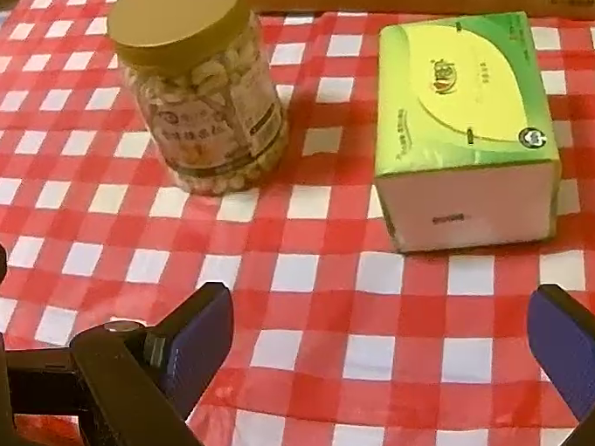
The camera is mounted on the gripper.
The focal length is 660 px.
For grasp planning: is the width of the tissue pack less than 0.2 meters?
Yep
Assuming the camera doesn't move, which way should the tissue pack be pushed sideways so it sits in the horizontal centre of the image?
Left
